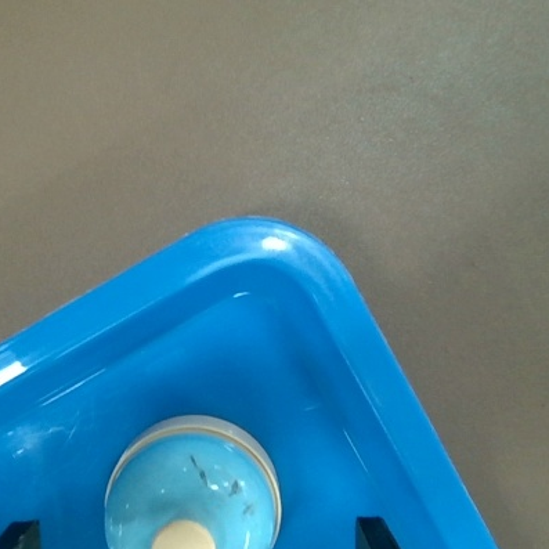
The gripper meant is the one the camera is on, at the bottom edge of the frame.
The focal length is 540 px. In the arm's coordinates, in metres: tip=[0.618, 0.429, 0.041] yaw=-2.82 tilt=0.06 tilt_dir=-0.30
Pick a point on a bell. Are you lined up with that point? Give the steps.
Bell: at (194, 513)
Where the gripper would land: (197, 528)
Error right in the image ≈ -0.002 m
Error up in the image ≈ 0.003 m
Image right, in the arm's axes = (cos(yaw), sin(yaw)) = (cos(-2.82), sin(-2.82)) = (-0.949, -0.316)
Image up, in the arm's axes = (-sin(yaw), cos(yaw)) = (0.316, -0.949)
Move = error right × image right + error up × image up = -0.002 × (-0.949, -0.316) + 0.003 × (0.316, -0.949) = (0.003, -0.002) m
New position = tip + move = (0.618, 0.429) + (0.003, -0.002) = (0.621, 0.427) m
Length of the move = √(0.003² + (-0.002)²) = 0.004 m
Lined up (within 0.02 m)? 0.004 < 0.02, so yes
